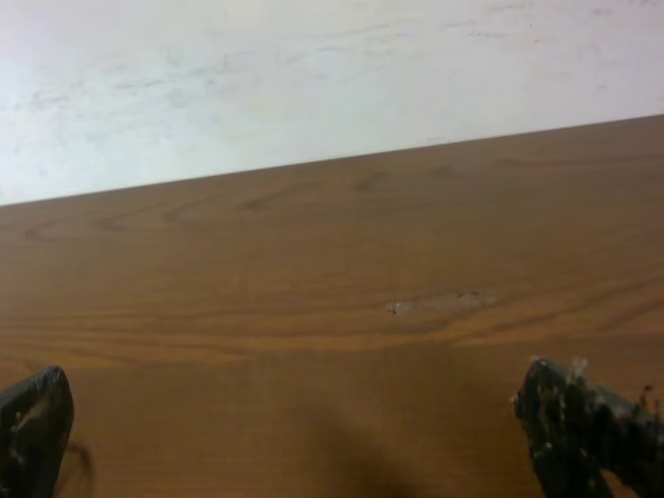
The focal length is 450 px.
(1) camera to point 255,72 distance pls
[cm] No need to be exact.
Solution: approx. 55 centimeters
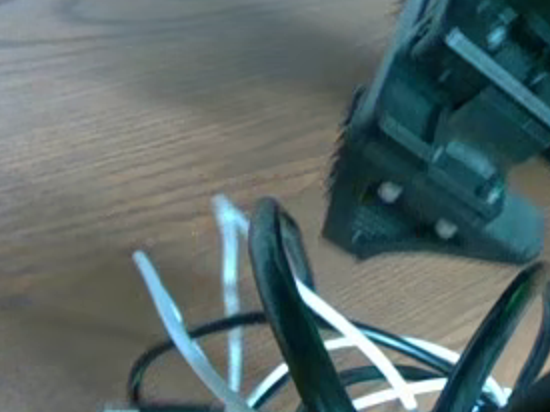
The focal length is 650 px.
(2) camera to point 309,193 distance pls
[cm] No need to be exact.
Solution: approx. 54 centimeters
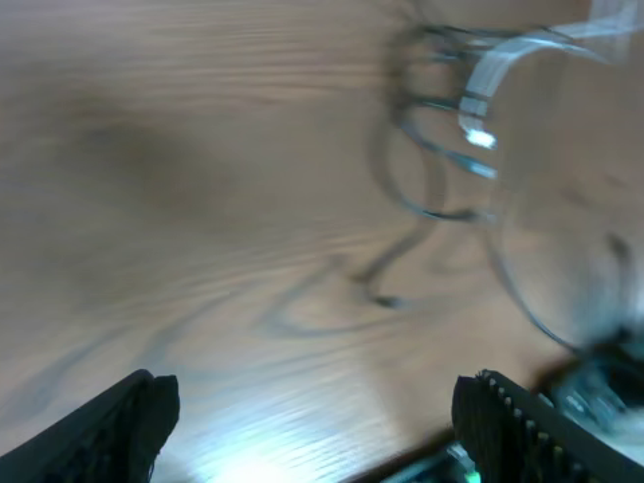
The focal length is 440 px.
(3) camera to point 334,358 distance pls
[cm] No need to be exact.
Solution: approx. 42 centimeters
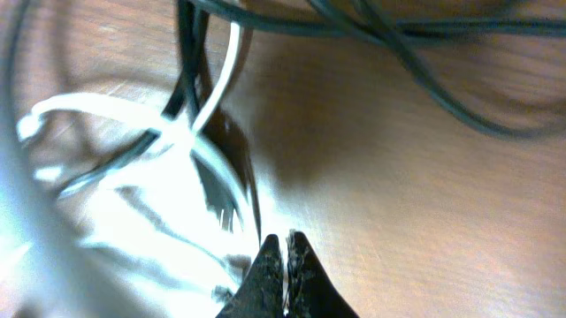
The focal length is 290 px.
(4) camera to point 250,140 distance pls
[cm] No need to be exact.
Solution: approx. 11 centimeters
